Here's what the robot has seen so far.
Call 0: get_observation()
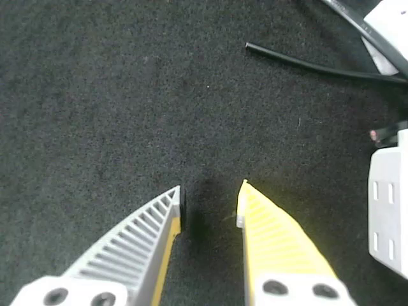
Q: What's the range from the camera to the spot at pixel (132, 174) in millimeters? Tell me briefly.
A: Roughly 138 mm from the viewpoint.
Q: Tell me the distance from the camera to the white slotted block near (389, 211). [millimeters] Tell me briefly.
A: 115 mm.
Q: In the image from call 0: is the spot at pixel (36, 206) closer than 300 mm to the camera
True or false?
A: true
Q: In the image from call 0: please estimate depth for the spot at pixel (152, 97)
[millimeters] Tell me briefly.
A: 141 mm from the camera.
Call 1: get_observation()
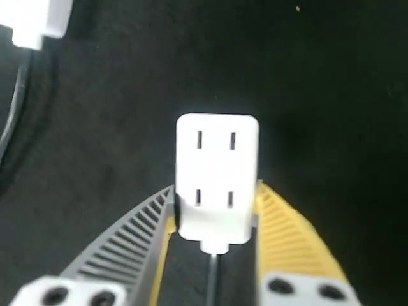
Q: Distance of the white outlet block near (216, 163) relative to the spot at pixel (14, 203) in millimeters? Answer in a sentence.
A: The distance is about 121 mm.
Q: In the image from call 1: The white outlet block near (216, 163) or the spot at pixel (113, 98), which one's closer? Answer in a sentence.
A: The white outlet block near (216, 163) is nearer.
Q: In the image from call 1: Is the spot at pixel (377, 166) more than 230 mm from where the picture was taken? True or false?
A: false
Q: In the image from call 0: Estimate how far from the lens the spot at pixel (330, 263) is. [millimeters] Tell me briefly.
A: Roughly 131 mm from the viewpoint.
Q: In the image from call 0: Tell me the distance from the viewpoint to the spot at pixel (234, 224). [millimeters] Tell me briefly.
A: Roughly 134 mm from the viewpoint.
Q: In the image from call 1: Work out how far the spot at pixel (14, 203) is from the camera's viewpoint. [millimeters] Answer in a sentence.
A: It's roughly 160 mm from the lens.
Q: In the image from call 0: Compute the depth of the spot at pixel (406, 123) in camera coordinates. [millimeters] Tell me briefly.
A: Maybe 126 mm.
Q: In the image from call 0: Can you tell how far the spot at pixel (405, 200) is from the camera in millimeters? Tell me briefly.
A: Approximately 106 mm.
